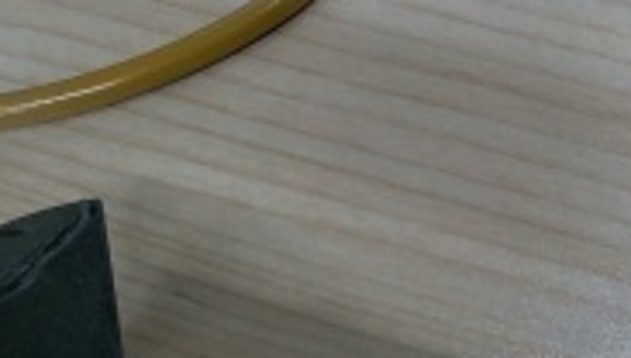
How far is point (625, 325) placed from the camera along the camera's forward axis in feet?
0.312

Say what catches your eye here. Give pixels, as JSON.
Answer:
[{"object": "gold ring", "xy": [253, 18]}]

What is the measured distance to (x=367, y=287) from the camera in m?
0.102

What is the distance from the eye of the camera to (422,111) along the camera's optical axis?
0.115 m

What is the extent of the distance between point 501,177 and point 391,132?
0.018 meters

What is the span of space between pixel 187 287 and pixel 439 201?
0.037 meters

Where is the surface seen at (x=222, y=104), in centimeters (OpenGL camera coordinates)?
(-1.4, 1.1, -11.9)

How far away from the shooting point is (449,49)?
12.0cm

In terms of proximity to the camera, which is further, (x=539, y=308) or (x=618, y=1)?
(x=618, y=1)

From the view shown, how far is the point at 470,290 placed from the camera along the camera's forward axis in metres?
0.100

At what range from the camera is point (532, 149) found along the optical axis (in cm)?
11.0

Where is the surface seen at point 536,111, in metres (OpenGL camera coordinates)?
(0.034, 0.010, -0.113)

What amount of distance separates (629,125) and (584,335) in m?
0.035

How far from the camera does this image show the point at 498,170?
0.108 m

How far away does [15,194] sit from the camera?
0.353 feet

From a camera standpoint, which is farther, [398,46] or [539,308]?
[398,46]
